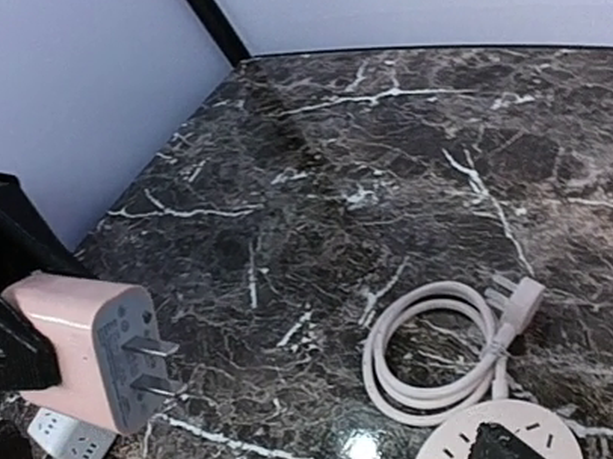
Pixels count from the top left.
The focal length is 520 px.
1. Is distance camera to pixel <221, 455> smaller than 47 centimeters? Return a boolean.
true
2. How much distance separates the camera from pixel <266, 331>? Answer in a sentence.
Judging by eye, pixel <266, 331> is 43.9 centimeters from the camera.
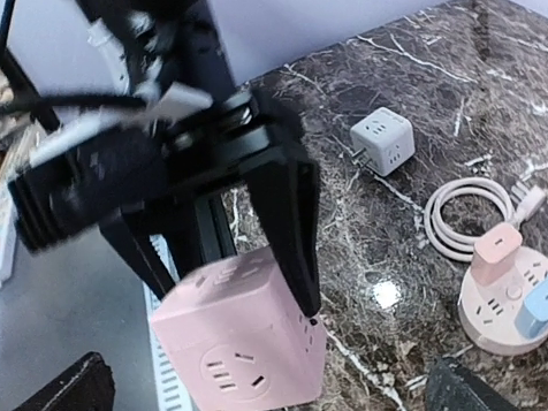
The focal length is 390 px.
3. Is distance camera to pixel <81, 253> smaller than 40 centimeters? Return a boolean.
false
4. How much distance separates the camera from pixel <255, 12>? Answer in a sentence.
Judging by eye, pixel <255, 12> is 70.0 centimeters from the camera.
